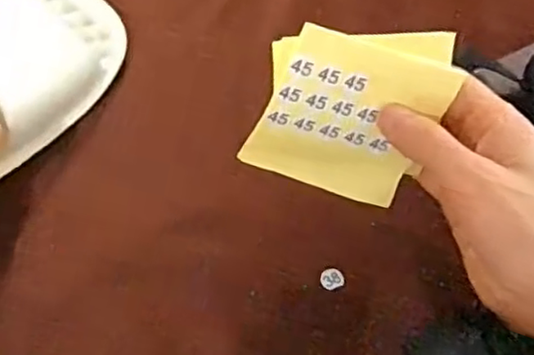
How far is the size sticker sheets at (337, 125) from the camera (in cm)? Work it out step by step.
Opposite edges: (272, 43), (453, 99)
Physical size ≈ 9.5 cm
Size in pixels = √((453 - 272)² + (99 - 43)²) = 189 px
Focal length ≈ 660 px
Depth = focal length · physical size / size in pixels = 660 · 9.5 / 189 = 33.2 cm
